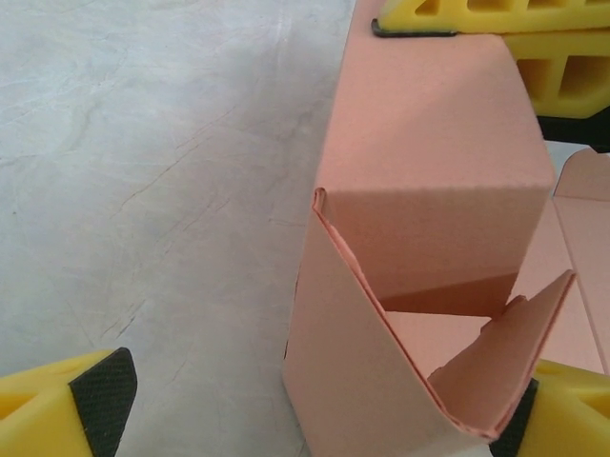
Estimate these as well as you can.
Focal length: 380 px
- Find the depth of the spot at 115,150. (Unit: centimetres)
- 19.4 centimetres
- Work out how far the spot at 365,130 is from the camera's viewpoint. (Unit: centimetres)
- 7.6 centimetres
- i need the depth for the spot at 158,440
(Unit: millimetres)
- 125 millimetres
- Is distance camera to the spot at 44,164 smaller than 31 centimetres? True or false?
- true
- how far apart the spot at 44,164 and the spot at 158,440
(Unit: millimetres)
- 140 millimetres
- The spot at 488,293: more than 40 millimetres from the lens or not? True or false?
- true
